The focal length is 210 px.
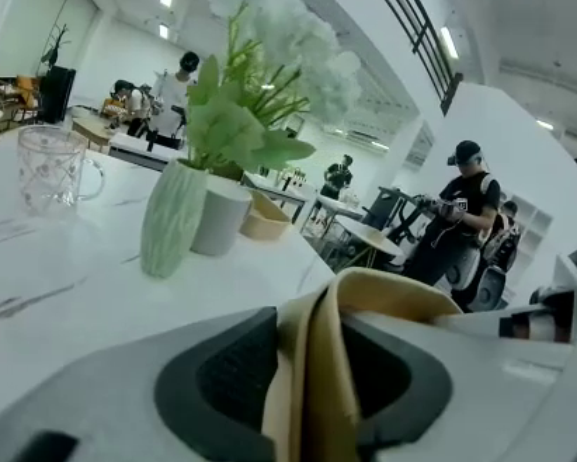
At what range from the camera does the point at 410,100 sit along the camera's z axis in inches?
96.06

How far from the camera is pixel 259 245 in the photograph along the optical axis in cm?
38.6

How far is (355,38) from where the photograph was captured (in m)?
1.703

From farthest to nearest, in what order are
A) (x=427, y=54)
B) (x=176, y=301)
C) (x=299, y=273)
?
(x=427, y=54) > (x=299, y=273) > (x=176, y=301)

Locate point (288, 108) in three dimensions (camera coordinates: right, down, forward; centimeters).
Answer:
(0.0, -9.3, 14.5)

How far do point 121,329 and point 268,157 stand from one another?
0.188 m

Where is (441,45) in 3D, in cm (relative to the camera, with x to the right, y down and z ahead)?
(250.8, -293.9, 217.5)

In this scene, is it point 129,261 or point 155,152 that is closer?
point 129,261

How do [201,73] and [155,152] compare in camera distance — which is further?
[155,152]

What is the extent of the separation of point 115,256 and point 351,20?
2.541m

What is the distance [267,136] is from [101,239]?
226 mm

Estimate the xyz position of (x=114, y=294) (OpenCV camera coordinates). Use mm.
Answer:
(-160, 63, 165)

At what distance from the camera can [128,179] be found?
0.350 meters

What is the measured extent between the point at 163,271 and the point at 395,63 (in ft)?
9.886

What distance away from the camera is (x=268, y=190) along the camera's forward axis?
2.082 m

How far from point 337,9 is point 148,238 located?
8.068ft

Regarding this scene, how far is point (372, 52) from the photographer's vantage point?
182.4cm

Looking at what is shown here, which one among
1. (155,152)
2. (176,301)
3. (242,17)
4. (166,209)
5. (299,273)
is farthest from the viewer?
(155,152)

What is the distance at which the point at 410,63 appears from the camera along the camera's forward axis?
2001 mm

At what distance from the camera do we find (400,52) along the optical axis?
1845mm

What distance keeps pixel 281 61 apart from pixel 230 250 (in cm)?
27.2

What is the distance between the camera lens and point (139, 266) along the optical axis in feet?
0.688
